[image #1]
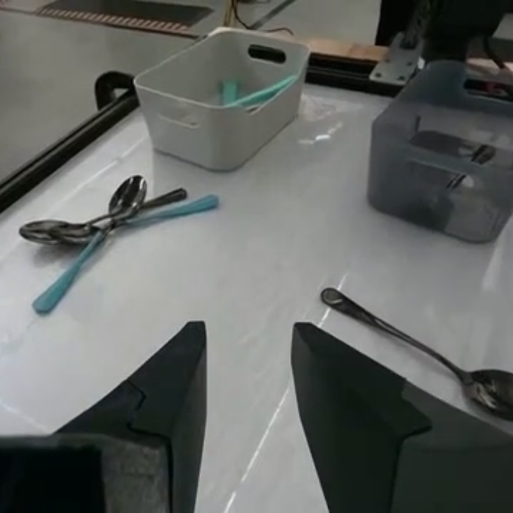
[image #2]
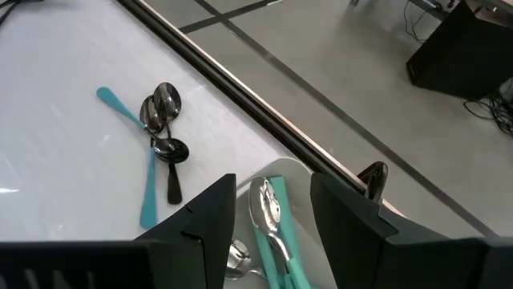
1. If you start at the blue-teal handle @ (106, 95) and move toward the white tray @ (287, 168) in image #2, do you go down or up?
down
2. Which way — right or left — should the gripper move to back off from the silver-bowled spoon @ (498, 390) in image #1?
left
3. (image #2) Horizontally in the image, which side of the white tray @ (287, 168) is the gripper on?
left
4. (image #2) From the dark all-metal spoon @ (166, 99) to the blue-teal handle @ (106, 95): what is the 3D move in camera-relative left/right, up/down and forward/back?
left 84 mm, up 6 mm and forward 2 mm
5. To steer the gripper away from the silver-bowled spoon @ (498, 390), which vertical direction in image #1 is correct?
up
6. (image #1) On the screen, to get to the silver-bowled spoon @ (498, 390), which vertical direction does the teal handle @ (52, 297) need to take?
down
